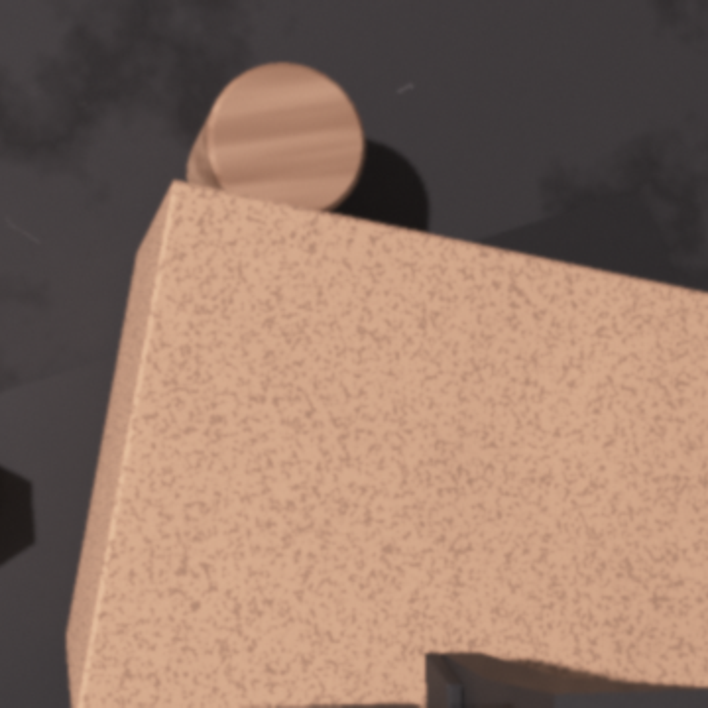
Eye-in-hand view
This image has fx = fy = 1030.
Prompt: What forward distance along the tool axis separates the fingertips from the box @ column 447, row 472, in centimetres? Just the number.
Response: 2.5

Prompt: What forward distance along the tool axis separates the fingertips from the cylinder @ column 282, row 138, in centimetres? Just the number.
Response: 7.3

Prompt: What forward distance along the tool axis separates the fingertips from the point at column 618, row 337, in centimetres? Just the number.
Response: 3.2

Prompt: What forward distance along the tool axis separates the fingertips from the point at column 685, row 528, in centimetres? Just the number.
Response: 3.0

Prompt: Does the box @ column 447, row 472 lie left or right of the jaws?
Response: right

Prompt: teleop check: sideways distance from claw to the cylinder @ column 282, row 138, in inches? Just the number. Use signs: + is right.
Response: +1.1

